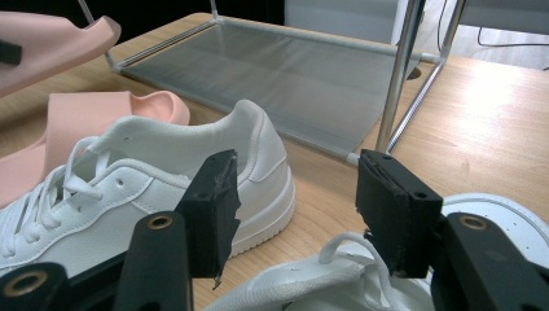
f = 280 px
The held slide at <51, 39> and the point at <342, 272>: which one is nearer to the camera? the point at <342, 272>
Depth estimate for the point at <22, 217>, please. ~182 millimeters
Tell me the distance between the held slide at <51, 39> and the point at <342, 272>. ~421 millimeters
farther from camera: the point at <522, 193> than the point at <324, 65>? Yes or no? no
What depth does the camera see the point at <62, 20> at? ~349 millimeters
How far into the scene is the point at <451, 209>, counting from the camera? ~175 millimeters
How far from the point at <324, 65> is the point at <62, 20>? ~355 millimeters
